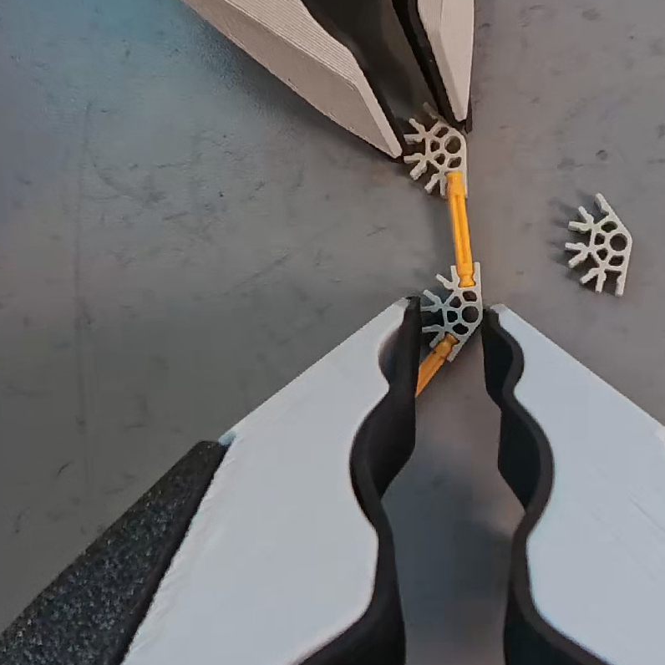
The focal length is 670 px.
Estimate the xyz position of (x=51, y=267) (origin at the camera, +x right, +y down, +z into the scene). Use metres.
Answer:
(-0.066, -0.014, 0.186)

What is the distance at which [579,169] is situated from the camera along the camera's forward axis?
14.8cm

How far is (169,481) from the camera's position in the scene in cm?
9.5

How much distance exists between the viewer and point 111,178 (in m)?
0.183

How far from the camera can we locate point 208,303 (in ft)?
0.569

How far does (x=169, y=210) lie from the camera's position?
6.99 inches

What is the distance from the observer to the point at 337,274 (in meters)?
0.164

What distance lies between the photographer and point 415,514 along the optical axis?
0.155 metres

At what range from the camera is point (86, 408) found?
181 millimetres

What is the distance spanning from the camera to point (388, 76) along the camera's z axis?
0.162 m
